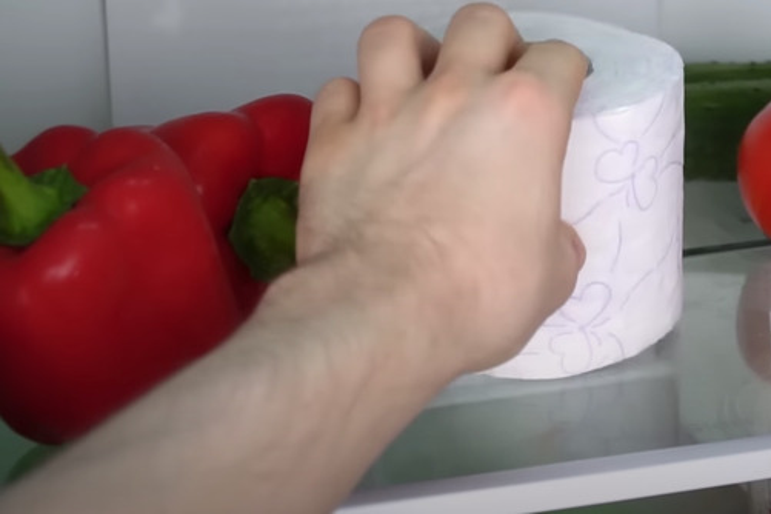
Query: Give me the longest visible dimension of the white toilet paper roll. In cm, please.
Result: I'd guess 11.3 cm.
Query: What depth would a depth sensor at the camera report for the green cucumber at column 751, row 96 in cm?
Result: Roughly 86.1 cm.
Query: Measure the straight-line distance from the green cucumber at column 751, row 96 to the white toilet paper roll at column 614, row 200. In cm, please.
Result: Around 19.5 cm, point to point.
